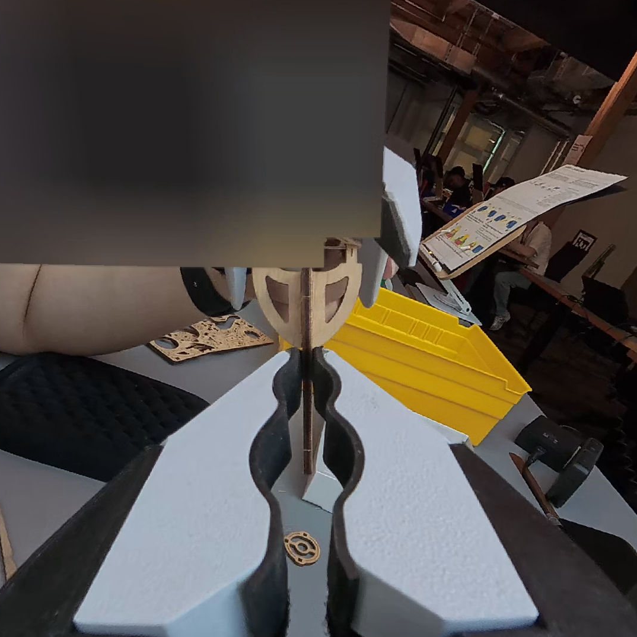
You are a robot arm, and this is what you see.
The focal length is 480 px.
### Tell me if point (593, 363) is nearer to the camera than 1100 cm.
Yes.

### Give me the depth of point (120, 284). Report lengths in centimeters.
The camera is 36.6 cm from point (120, 284).

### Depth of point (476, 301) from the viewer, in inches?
It's roughly 182.1 in from the lens.

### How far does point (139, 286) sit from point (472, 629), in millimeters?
Somewhere around 347 mm.

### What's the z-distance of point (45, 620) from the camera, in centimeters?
Somewhere near 5.8 cm.

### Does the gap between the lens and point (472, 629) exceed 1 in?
Yes.

